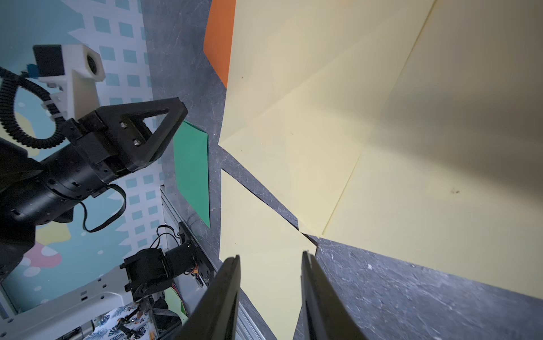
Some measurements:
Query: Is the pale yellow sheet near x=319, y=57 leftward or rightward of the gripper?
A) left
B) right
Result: B
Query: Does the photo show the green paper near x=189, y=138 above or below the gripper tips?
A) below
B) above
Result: B
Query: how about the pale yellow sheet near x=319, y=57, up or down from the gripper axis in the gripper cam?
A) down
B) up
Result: B
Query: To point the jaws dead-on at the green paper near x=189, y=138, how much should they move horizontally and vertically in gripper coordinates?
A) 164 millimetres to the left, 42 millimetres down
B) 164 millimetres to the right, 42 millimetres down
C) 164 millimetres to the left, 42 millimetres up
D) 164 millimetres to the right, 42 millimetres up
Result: A
